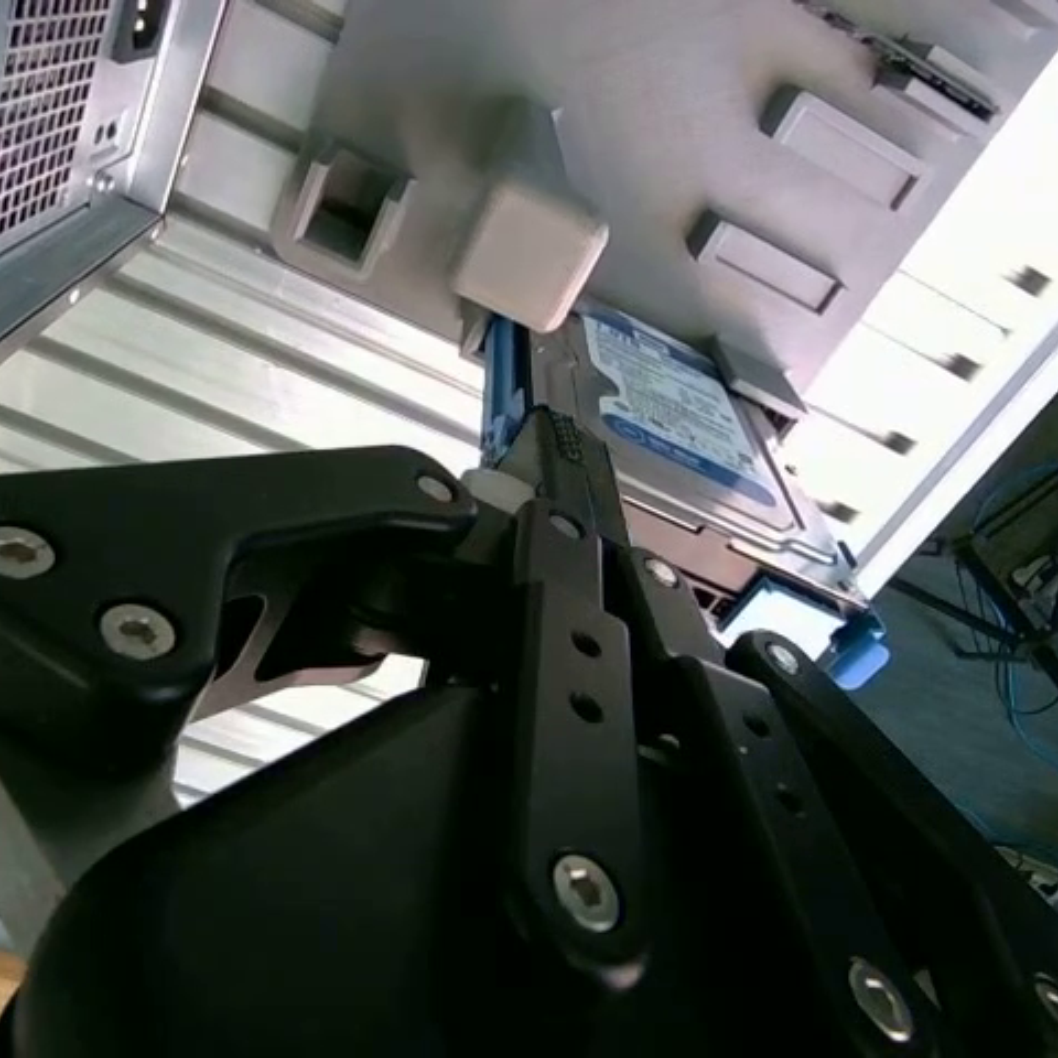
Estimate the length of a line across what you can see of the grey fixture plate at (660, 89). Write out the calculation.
Physical size: about 22.4 cm
Edge pixels: (316, 127), (932, 213)
Apparent size = sqrt((932 - 316)^2 + (213 - 127)^2) = 622 px
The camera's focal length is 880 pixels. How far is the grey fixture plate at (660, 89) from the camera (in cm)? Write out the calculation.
Distance = focal length * physical size / apparent size = 880 * 22.4 / 622 = 31.7 cm
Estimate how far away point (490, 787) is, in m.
0.079
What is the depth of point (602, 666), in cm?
9.2
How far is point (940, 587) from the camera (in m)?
1.312
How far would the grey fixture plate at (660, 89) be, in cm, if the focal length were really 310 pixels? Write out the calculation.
Distance = focal length * physical size / apparent size = 310 * 22.4 / 622 = 11.2 cm
